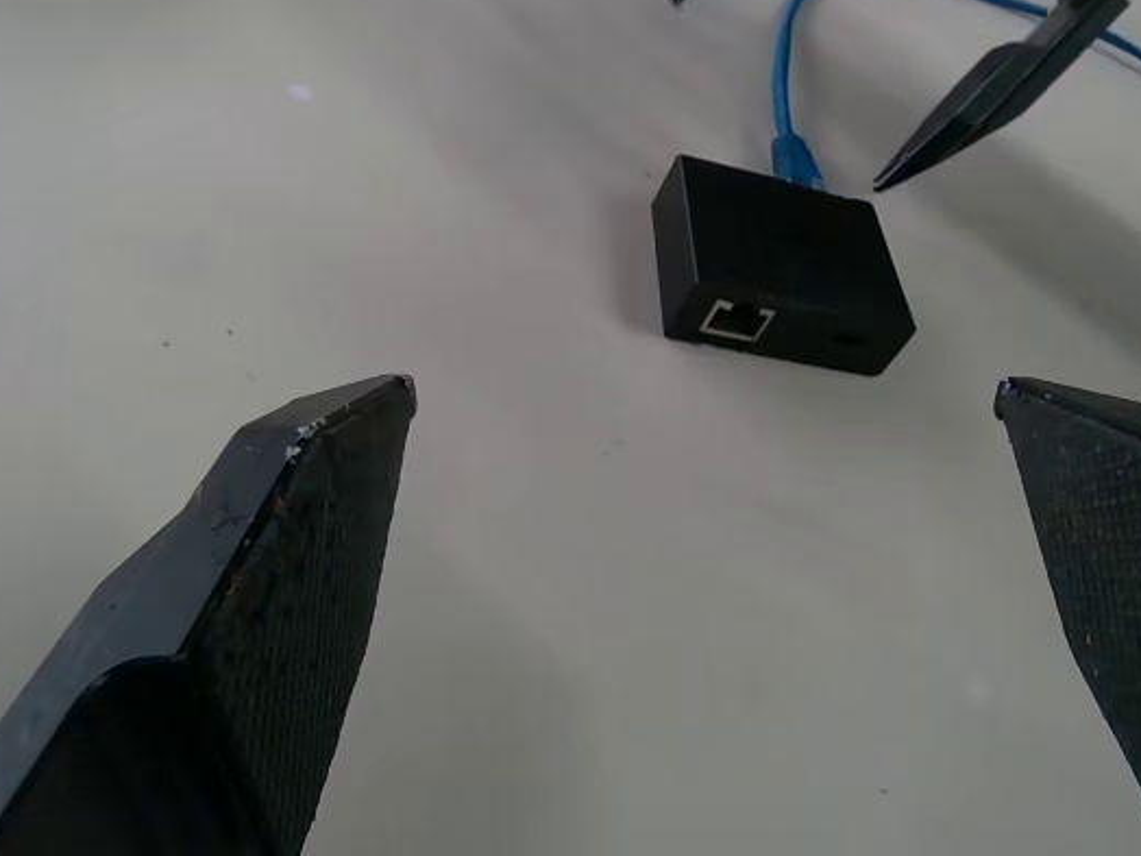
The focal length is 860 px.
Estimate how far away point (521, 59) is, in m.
0.232
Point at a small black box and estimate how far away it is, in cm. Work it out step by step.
Pixel: (776, 268)
Opposite edges: (657, 243), (899, 288)
Size in the image = sqrt((899 - 657)**2 + (288 - 243)**2) = 246 px
Physical size ~ 5.7 cm
Depth = focal length * physical size / size in the image = 860 * 5.7 / 246 = 19.9 cm
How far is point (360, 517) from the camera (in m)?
0.084
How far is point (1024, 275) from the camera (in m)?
0.249
